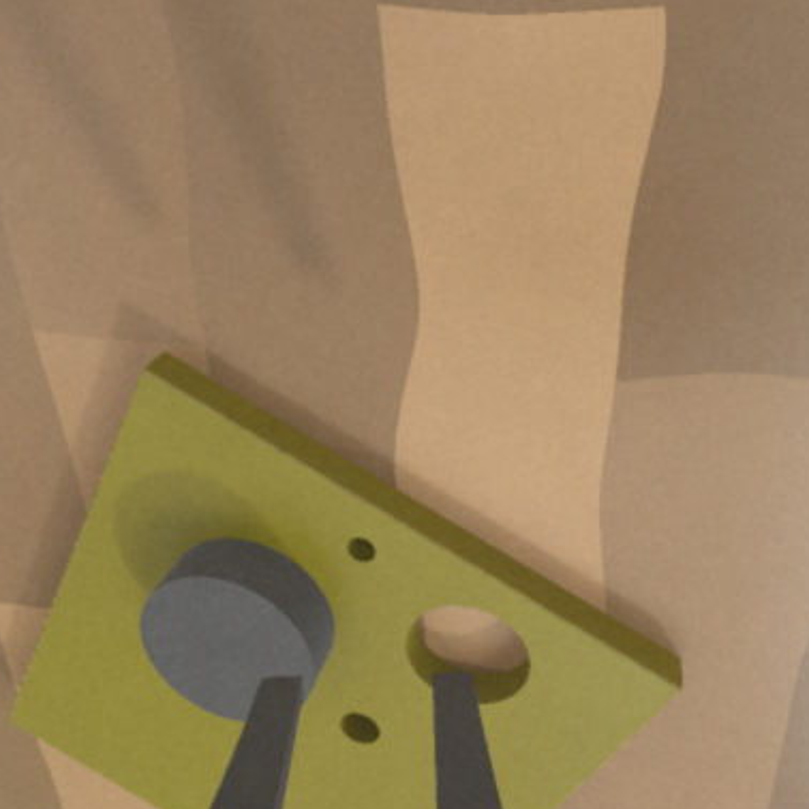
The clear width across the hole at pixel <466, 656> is 3 cm.
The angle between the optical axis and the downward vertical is 32 degrees.
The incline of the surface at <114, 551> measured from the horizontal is 0 degrees.
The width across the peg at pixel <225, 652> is 4 cm.
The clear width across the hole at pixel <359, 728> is 1 cm.
